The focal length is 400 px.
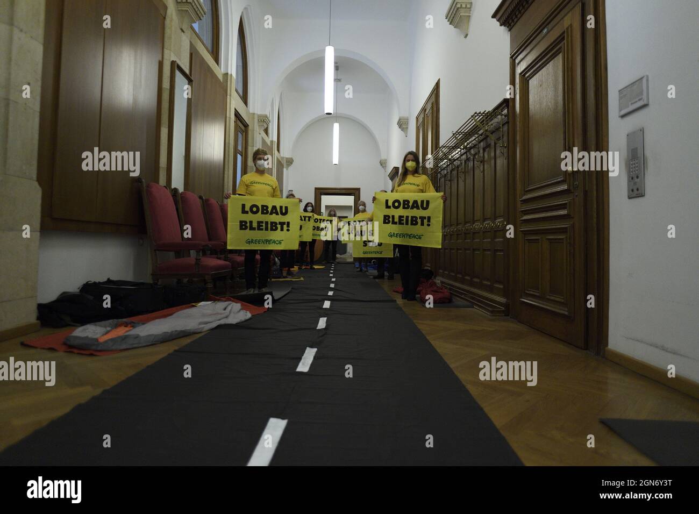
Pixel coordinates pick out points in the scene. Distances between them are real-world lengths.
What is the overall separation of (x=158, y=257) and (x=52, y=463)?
13.4ft

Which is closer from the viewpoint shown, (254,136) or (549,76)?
(549,76)

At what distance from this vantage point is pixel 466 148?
17.4 feet

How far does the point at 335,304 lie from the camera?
4277 mm

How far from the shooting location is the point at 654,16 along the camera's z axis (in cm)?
201

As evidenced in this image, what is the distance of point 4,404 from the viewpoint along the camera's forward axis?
5.03 feet

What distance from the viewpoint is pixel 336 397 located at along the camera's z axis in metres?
1.61

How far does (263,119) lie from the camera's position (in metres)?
10.9

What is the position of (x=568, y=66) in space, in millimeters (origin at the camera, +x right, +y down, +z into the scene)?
(1521, -1326, 2785)

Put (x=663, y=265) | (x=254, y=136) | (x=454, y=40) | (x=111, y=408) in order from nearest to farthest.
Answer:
(x=111, y=408)
(x=663, y=265)
(x=454, y=40)
(x=254, y=136)

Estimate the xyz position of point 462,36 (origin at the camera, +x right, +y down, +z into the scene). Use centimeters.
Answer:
(158, -306, 557)

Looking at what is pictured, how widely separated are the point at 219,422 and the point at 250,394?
0.27 m

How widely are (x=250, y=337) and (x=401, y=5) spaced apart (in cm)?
1063

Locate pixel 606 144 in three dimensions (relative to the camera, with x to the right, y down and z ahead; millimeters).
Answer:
(1548, -675, 2408)

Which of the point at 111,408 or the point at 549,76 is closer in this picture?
the point at 111,408

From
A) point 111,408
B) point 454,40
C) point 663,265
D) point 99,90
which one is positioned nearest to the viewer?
point 111,408

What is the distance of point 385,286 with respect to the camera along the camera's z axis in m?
6.43

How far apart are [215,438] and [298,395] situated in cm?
43

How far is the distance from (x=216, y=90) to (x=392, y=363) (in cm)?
683

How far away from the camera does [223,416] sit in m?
1.40

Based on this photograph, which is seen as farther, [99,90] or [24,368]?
[99,90]

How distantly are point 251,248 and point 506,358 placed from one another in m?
3.15

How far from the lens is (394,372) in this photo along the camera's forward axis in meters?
1.97
